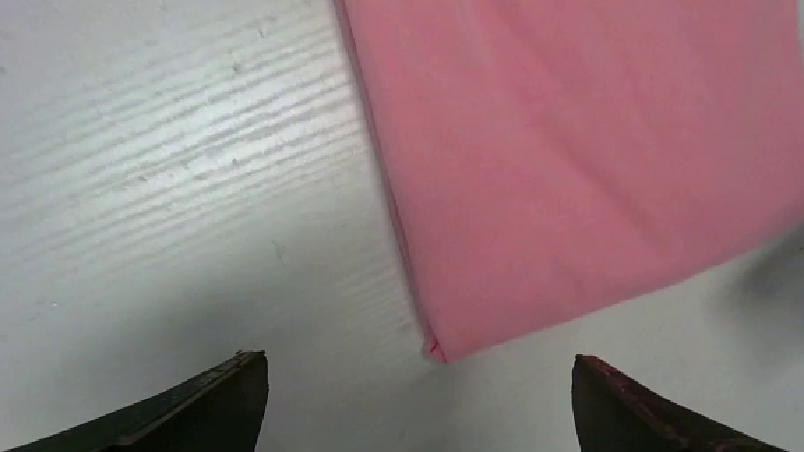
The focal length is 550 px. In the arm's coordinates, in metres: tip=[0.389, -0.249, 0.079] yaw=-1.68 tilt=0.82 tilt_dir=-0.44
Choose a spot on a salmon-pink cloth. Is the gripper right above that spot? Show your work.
Salmon-pink cloth: pixel (593, 129)
Where the gripper would land: (368, 330)
Gap right in the picture ≈ 0.094 m
Gap up in the picture ≈ 0.080 m
Picture right, in the arm's axes = (cos(yaw), sin(yaw)) = (cos(-1.68), sin(-1.68)) = (-0.109, -0.994)
Picture up, in the arm's axes = (-sin(yaw), cos(yaw)) = (0.994, -0.109)
Move = gap right · picture right + gap up · picture up = 0.094 · (-0.109, -0.994) + 0.080 · (0.994, -0.109) = (0.069, -0.102) m
Target = tip + move = (0.389, -0.249) + (0.069, -0.102) = (0.458, -0.351) m
Distance to move = √(0.069² + (-0.102)²) = 0.123 m
Lined up (within 0.02 m)? 0.123 ≥ 0.02, so no
